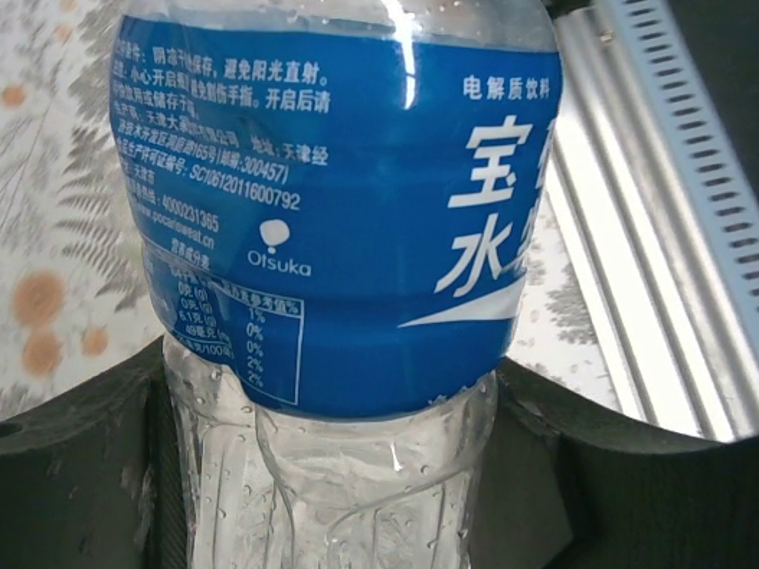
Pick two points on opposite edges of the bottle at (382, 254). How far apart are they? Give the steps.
True span: about 5.1 cm
Edge pixels: (144, 254), (522, 254)
Apparent span = 522 - 144 = 378 px
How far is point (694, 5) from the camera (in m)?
0.419
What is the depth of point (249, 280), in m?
0.067
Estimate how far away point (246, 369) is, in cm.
7.5
